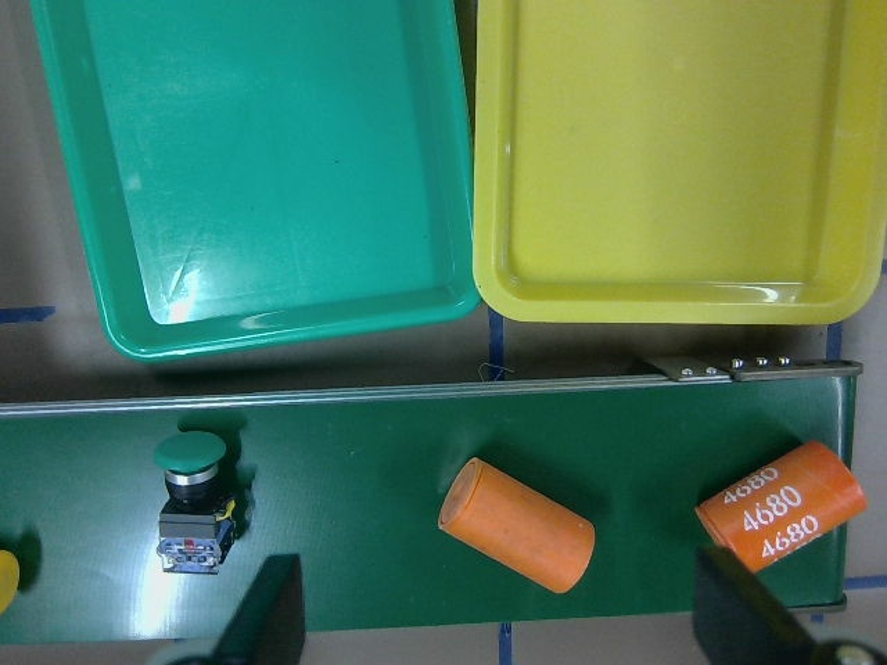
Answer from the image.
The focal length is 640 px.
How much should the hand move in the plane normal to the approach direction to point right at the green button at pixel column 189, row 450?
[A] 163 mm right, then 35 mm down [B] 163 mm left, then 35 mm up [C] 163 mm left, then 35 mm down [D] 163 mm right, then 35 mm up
C
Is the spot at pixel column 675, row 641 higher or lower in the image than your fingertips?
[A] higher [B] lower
B
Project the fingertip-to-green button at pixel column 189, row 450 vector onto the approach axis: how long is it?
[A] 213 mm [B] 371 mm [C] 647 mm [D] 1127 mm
A
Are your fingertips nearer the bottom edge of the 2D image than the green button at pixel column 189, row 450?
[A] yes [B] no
A
